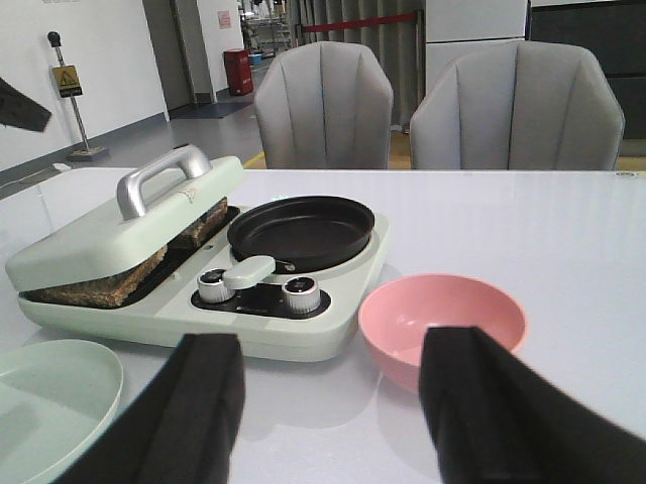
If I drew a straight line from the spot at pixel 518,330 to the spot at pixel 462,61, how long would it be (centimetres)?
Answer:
106.1 cm
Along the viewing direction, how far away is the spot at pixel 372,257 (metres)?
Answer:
0.508 m
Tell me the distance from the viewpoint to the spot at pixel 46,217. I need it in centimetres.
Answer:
88.0 cm
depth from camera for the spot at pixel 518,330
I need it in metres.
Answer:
0.394 m
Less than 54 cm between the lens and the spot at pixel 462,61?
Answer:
no
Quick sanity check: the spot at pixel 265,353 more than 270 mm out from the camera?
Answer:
yes
